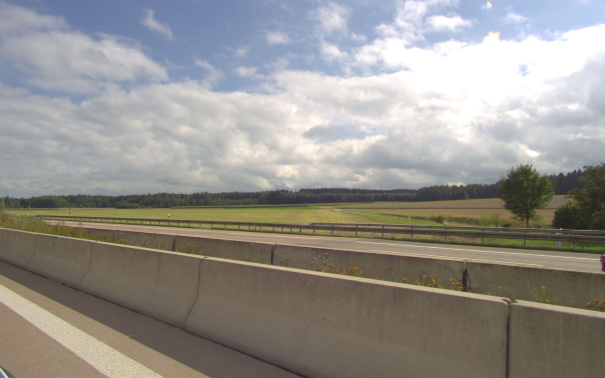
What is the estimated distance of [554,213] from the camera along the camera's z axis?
49.5 metres

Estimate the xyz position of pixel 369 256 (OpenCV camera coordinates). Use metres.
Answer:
(2.27, 2.22, 12.52)

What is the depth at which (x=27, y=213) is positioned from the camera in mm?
15517

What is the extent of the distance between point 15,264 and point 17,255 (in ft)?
1.11

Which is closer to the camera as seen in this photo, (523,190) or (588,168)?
(588,168)

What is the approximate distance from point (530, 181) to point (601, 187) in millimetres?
9107

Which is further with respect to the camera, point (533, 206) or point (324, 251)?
point (533, 206)

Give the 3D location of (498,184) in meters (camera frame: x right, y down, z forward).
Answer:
(23.09, -0.50, 43.84)

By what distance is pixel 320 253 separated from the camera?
13603mm

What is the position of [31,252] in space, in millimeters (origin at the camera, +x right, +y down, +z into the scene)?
(-6674, 1523, 9466)

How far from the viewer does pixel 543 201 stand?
4067 centimetres

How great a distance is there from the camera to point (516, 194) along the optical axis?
42802mm

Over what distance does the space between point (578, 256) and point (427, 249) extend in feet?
18.0

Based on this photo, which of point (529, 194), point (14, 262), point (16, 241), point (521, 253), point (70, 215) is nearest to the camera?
point (14, 262)

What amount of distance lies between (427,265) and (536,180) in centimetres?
3643

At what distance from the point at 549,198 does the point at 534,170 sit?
3.39 meters

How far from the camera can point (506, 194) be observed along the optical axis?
137 feet

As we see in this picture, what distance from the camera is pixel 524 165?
41.2 m

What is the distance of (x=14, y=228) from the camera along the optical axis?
12764mm

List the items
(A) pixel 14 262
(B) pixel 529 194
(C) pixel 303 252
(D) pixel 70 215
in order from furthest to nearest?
1. (D) pixel 70 215
2. (B) pixel 529 194
3. (C) pixel 303 252
4. (A) pixel 14 262

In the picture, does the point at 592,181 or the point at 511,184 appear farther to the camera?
the point at 511,184

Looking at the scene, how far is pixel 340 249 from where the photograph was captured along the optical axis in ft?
51.1

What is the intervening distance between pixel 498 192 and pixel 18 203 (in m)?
43.7
